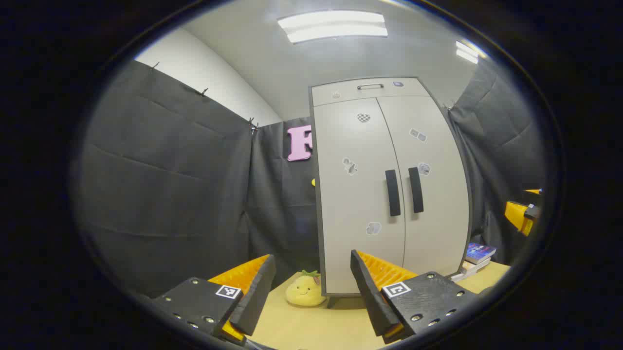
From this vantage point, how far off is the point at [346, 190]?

48.0 centimetres

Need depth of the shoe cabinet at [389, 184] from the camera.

40.3 centimetres

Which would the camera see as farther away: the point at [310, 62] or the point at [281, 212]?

The point at [310, 62]

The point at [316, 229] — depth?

106.8 centimetres

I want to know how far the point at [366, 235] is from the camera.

43.0 centimetres

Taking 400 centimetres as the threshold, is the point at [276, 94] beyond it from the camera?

No

